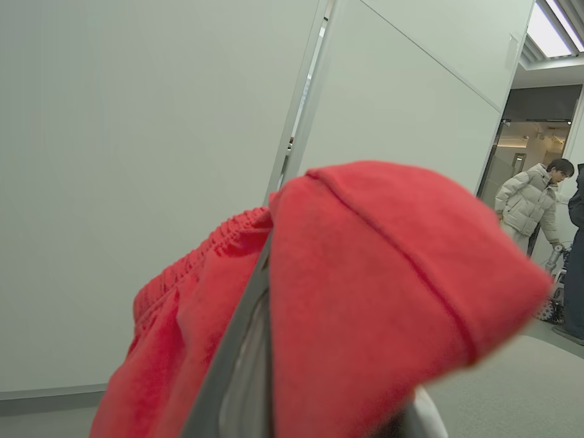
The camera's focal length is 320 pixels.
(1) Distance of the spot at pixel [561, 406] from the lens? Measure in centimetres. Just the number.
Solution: 65
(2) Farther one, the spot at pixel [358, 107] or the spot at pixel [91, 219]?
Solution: spot at pixel [358, 107]
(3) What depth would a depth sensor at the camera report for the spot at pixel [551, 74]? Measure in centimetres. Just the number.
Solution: 358
